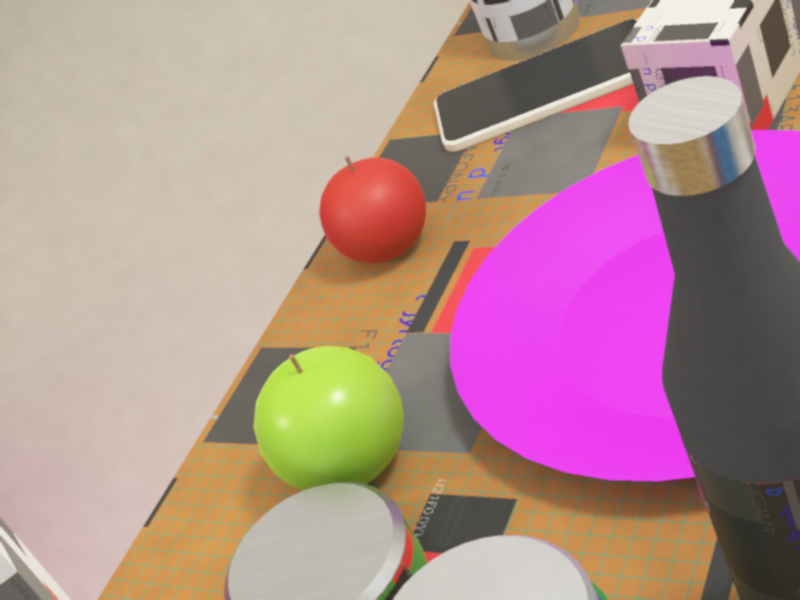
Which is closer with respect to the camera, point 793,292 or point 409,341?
point 793,292

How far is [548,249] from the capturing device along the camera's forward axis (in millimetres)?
691

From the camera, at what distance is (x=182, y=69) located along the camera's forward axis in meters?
3.370

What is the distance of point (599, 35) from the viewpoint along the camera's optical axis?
33.65 inches

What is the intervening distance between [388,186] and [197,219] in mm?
2049

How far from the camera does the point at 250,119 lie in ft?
9.834

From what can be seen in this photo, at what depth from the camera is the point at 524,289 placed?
67.5 cm

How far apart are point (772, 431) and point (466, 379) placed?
26.3 cm

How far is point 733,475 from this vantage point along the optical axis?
393mm

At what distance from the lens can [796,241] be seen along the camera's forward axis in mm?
636

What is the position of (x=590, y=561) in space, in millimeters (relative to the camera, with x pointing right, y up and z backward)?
(79, -109, -541)

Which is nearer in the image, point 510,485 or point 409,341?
point 510,485

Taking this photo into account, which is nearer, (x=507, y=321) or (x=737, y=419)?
(x=737, y=419)

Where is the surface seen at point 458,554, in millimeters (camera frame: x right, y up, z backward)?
(19, -83, -425)

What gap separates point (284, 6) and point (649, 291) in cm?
291.6

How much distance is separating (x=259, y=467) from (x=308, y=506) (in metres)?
0.094

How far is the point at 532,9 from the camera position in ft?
2.832
